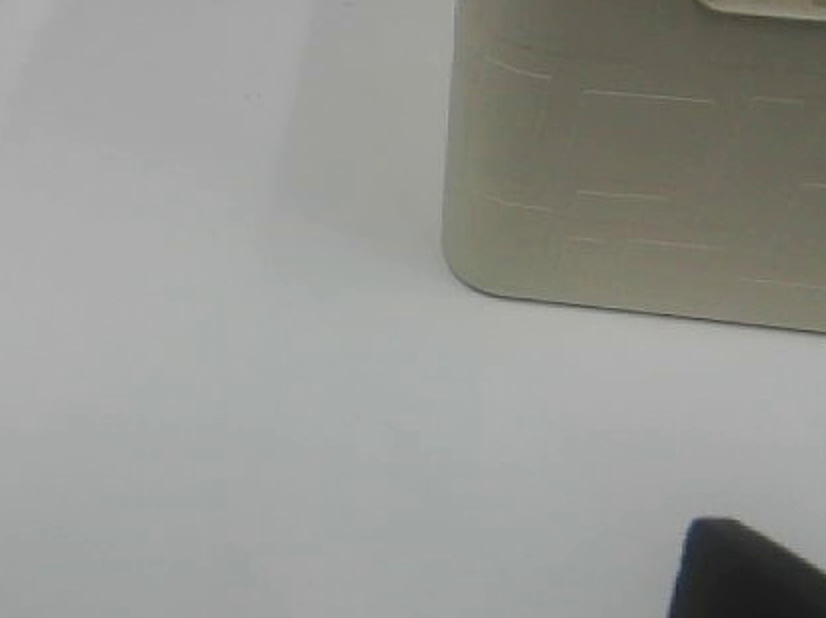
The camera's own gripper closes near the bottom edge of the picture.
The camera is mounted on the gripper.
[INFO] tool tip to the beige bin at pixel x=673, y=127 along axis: 26.9 cm
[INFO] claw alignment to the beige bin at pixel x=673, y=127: 14.6 cm to the right and 1.0 cm up
